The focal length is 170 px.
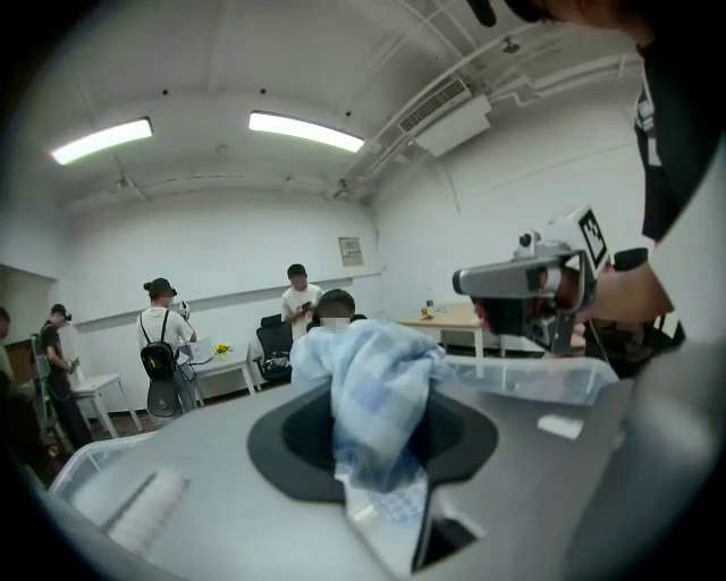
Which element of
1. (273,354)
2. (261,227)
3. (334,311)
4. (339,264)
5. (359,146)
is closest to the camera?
(334,311)

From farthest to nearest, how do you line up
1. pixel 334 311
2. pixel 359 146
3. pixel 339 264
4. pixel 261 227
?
pixel 339 264 → pixel 261 227 → pixel 359 146 → pixel 334 311

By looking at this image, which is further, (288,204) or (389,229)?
(389,229)

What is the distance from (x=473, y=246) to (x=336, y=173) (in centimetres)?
240.4

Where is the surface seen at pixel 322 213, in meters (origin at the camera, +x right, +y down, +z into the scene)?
(-0.760, -1.347, 2.834)

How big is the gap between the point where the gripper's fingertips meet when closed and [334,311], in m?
0.782

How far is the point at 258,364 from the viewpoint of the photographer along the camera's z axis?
1665 millimetres

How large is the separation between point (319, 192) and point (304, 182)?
544 mm

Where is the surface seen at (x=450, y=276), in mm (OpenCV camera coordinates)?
(1229, -196, 2317)

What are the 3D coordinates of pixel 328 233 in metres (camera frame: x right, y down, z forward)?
(-0.651, -0.993, 2.870)

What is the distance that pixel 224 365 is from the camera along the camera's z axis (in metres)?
1.220

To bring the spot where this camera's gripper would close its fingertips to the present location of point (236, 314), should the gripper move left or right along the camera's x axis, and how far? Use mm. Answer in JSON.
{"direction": "left", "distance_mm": 1796}

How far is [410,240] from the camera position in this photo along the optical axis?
2.776m

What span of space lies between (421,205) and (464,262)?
112.9 centimetres

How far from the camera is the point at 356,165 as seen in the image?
2422 millimetres

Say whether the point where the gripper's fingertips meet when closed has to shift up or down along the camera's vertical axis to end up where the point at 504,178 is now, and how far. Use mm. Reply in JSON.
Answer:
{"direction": "up", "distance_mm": 1397}

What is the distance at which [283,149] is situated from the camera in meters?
1.817

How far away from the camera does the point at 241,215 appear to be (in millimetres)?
2082

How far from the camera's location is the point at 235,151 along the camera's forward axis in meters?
1.555

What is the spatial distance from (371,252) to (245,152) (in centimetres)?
267.5

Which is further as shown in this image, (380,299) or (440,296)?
(380,299)

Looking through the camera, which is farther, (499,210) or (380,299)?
(380,299)

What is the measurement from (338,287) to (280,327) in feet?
3.798

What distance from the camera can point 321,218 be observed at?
2.813 meters

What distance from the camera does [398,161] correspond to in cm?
234.5

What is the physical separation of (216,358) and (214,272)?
116.9cm

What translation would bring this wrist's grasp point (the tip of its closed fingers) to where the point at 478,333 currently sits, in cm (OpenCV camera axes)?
(93.2, 30.8, 115.1)
